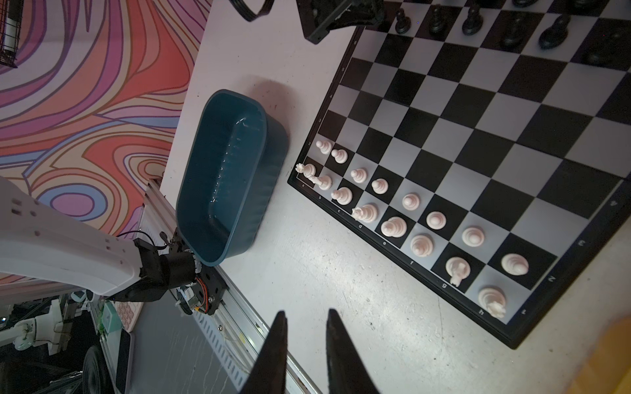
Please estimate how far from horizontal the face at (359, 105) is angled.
Around 1°.

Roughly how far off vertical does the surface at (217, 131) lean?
Around 6°.

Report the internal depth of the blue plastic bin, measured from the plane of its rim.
Around 6.3 cm.

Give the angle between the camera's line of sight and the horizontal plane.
Around 59°.

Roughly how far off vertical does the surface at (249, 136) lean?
Around 88°.

